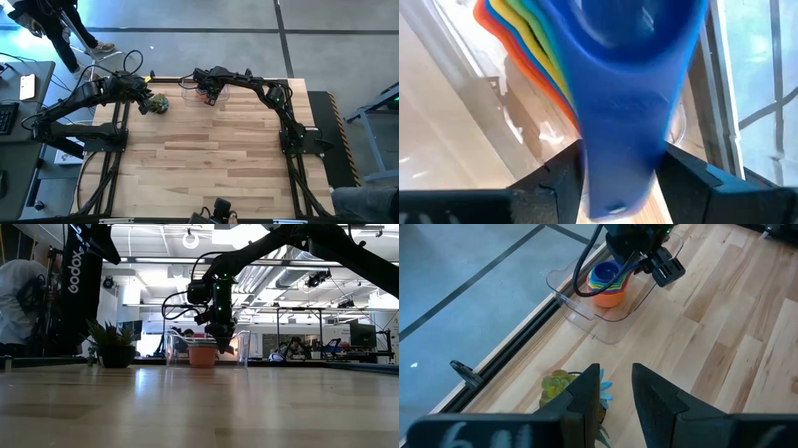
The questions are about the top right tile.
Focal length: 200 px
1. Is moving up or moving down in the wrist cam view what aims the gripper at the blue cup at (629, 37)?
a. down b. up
b.
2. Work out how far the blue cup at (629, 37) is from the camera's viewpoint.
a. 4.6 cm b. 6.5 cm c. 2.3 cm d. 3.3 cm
b.
